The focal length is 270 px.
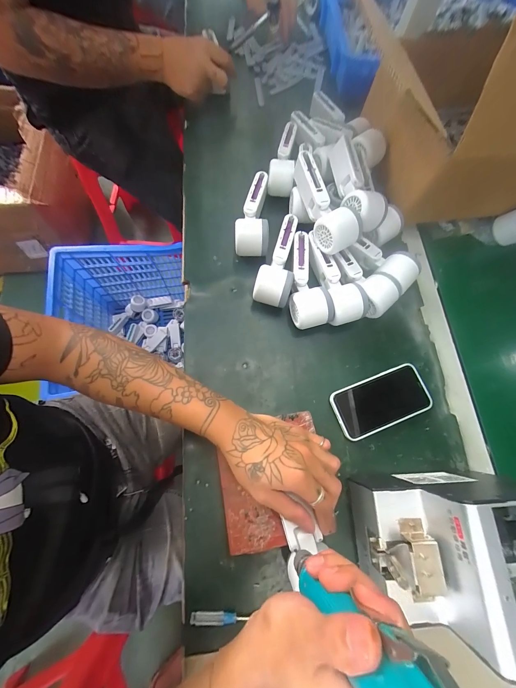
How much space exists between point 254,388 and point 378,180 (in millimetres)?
490

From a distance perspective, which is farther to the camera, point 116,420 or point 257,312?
point 116,420

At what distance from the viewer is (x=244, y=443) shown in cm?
29.4

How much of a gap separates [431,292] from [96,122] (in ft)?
2.57

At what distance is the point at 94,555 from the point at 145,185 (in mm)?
819

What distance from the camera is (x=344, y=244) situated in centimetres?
41.5

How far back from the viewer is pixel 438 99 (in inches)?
23.50

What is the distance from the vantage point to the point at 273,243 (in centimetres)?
43.7

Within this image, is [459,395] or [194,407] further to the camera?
[459,395]

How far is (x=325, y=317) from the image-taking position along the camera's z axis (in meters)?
0.41

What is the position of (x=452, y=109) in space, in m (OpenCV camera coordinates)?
(0.431, -0.522, 0.593)

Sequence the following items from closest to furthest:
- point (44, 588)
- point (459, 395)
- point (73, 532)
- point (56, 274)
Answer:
point (44, 588) < point (73, 532) < point (459, 395) < point (56, 274)

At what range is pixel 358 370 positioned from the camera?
42.0 cm

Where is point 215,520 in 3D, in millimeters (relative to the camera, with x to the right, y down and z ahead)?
(-56, 232, 350)

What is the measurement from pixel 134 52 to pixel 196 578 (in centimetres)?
86.2

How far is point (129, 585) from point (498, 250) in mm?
905

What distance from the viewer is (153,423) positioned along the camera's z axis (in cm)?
53.0

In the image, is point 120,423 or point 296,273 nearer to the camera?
point 296,273

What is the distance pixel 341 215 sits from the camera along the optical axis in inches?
15.74

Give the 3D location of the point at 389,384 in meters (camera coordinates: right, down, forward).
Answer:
(0.201, 0.061, 0.407)

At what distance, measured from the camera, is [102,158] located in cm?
69.1

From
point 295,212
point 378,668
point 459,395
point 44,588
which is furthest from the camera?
point 295,212

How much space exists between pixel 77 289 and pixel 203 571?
35.43 inches
